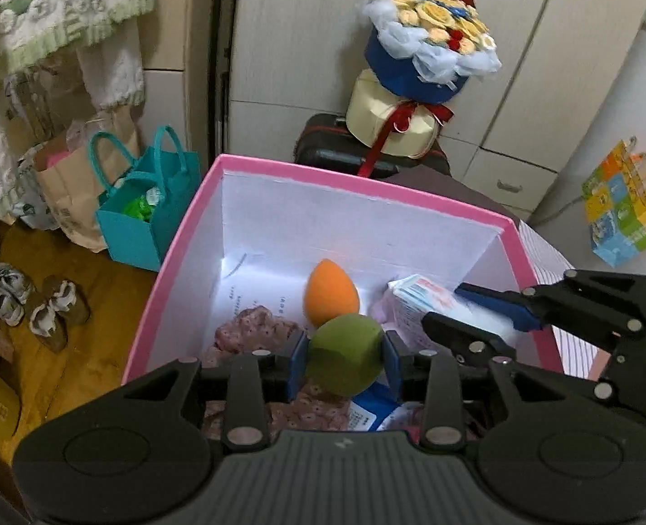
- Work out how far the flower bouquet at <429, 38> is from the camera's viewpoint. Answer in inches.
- The depth is 16.9 inches.
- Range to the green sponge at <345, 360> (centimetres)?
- It's 14.7 centimetres away.
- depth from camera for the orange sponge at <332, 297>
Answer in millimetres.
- The depth is 237 millimetres.
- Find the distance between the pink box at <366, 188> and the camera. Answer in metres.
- 0.208 metres or so.
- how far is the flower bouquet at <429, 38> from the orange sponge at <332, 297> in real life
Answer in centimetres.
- 45.2 centimetres
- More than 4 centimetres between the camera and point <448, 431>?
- Yes
